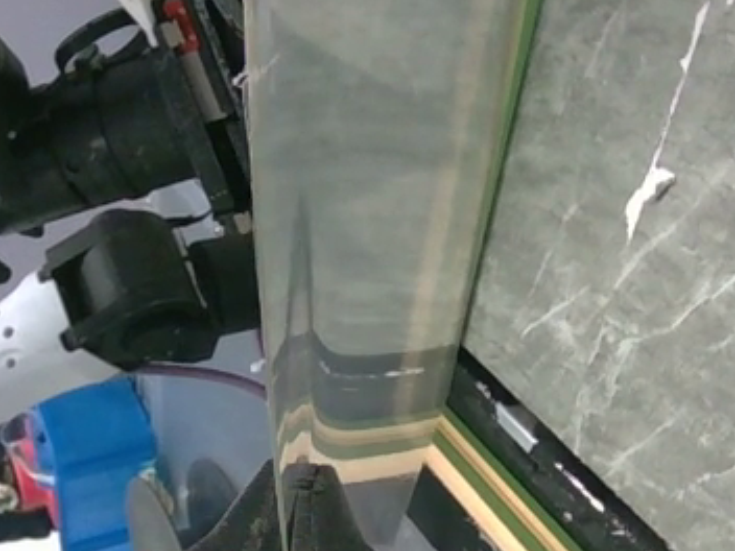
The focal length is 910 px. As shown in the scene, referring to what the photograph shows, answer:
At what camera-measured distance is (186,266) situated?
1.738ft

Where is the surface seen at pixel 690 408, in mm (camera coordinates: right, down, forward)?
(120, 50, 338)

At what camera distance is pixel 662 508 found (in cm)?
35.7

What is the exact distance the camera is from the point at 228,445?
79.7 centimetres

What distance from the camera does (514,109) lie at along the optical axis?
1.299ft

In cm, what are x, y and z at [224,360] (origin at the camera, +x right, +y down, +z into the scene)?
(-11.6, 6.9, 72.4)

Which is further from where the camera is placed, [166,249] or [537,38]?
[166,249]

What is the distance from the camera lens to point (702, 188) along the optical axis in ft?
1.047

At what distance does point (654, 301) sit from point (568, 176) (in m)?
0.063

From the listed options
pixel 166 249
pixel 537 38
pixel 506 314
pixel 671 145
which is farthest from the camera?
pixel 166 249

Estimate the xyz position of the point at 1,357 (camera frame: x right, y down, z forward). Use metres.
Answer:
(-0.207, 0.047, 0.501)

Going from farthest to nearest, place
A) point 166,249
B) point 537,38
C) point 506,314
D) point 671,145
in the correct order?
point 166,249, point 506,314, point 537,38, point 671,145

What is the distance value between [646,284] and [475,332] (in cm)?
11.5

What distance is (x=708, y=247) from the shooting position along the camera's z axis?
32.0cm

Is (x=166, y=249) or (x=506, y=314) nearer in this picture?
(x=506, y=314)

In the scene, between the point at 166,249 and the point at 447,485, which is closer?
the point at 447,485

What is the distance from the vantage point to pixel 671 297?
337 millimetres

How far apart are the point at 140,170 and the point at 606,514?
0.246m

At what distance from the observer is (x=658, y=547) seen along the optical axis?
0.362m

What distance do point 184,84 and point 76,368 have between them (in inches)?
8.68

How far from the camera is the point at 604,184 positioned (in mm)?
358

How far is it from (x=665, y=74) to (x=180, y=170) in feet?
0.639

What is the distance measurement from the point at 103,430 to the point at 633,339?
0.756 meters
